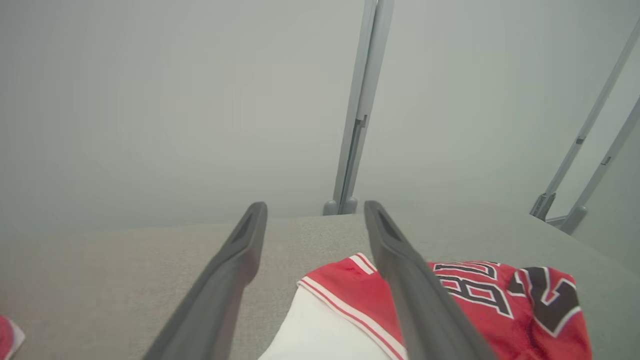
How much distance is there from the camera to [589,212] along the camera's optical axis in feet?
3.399

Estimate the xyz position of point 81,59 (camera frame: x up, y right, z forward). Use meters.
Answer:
(0.243, -0.443, 0.423)

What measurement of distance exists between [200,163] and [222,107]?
0.144 meters

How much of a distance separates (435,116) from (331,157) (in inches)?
13.56

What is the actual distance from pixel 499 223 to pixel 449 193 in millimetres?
399

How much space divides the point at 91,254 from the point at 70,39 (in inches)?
15.75

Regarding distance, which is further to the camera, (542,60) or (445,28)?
(542,60)

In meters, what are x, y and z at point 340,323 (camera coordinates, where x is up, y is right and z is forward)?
(-0.134, 0.020, 0.244)

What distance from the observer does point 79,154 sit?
48.7cm

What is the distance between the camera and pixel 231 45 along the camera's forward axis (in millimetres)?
496

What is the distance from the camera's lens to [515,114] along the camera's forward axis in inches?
32.05

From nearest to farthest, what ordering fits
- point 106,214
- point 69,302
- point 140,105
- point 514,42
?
point 69,302 < point 140,105 < point 106,214 < point 514,42

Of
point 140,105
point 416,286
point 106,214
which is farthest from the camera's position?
point 106,214

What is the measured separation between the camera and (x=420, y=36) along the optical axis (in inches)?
24.14

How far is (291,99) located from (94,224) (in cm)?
55.7

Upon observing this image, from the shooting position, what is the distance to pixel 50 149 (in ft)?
1.529

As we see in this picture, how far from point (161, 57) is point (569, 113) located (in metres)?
1.323

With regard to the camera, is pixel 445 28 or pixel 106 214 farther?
pixel 445 28

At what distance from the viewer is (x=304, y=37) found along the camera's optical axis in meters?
0.533

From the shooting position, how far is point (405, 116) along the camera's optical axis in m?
0.706

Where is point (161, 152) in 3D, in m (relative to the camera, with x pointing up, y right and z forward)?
(0.088, -0.360, 0.542)

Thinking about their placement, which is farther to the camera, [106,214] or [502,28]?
[502,28]

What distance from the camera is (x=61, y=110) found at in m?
0.445
